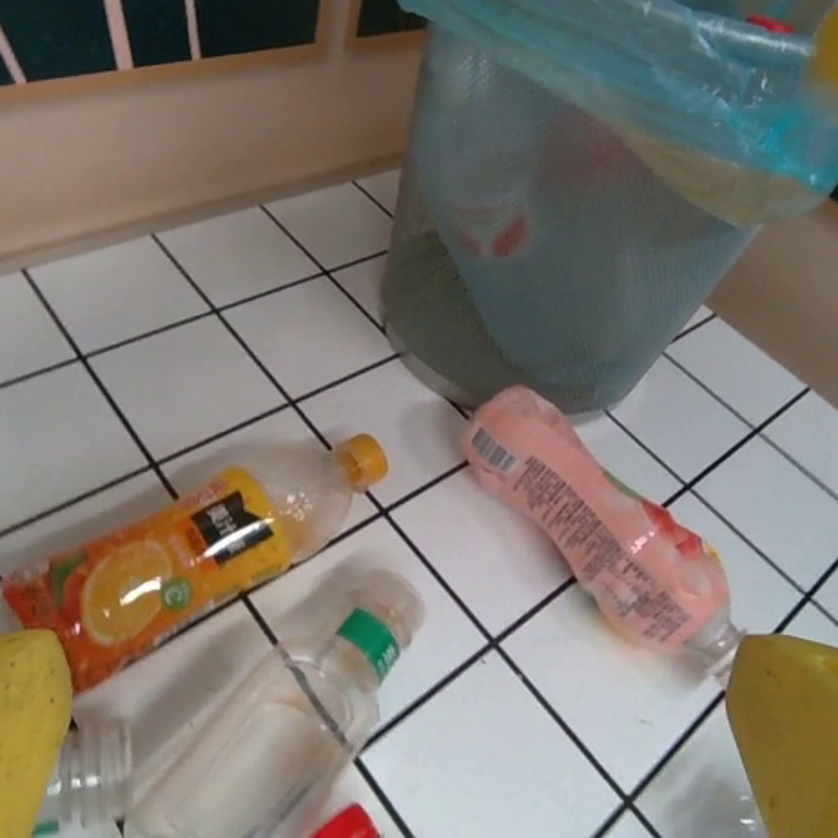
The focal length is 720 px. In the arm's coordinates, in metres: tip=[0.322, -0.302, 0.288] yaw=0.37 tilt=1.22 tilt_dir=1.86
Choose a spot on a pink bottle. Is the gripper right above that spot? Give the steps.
Pink bottle: at (601, 541)
Spot straight below the gripper: below the image
Offset right in the image ~ 0.163 m
Offset up in the image ~ 0.175 m
Image right, in the arm's axes = (cos(yaw), sin(yaw)) = (cos(0.37), sin(0.37)) = (0.932, 0.362)
Image up, in the arm's axes = (-sin(yaw), cos(yaw)) = (-0.362, 0.932)
Move = offset right * image right + offset up * image up = 0.163 * (0.932, 0.362) + 0.175 * (-0.362, 0.932) = (0.089, 0.222) m
New position = tip + move = (0.322, -0.302) + (0.089, 0.222) = (0.411, -0.080) m
Length of the move = sqrt(0.089**2 + 0.222**2) = 0.239 m
Lined up (within 0.02 m)? 0.239 >= 0.02, so no
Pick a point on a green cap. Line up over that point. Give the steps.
Green cap: at (369, 641)
Spot straight below the gripper: below the image
Offset right in the image ~ 0.037 m
Offset up in the image ~ 0.110 m
Image right, in the arm's axes = (cos(yaw), sin(yaw)) = (cos(0.37), sin(0.37)) = (0.932, 0.362)
Image up, in the arm's axes = (-sin(yaw), cos(yaw)) = (-0.362, 0.932)
Move = offset right * image right + offset up * image up = 0.037 * (0.932, 0.362) + 0.110 * (-0.362, 0.932) = (-0.005, 0.116) m
New position = tip + move = (0.322, -0.302) + (-0.005, 0.116) = (0.317, -0.186) m
Length of the move = sqrt((-0.005)**2 + 0.116**2) = 0.116 m
Lined up before the move (within 0.02 m)? 0.116 >= 0.02, so no
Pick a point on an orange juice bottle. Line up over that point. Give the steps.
Orange juice bottle: at (184, 568)
Spot straight below the gripper: below the image
Offset right in the image ~ -0.052 m
Offset up in the image ~ 0.133 m
Image right, in the arm's axes = (cos(yaw), sin(yaw)) = (cos(0.37), sin(0.37)) = (0.932, 0.362)
Image up, in the arm's axes = (-sin(yaw), cos(yaw)) = (-0.362, 0.932)
Move = offset right * image right + offset up * image up = -0.052 * (0.932, 0.362) + 0.133 * (-0.362, 0.932) = (-0.097, 0.105) m
New position = tip + move = (0.322, -0.302) + (-0.097, 0.105) = (0.225, -0.197) m
Length of the move = sqrt((-0.097)**2 + 0.105**2) = 0.143 m
Lined up before the move (within 0.02 m)? 0.143 >= 0.02, so no
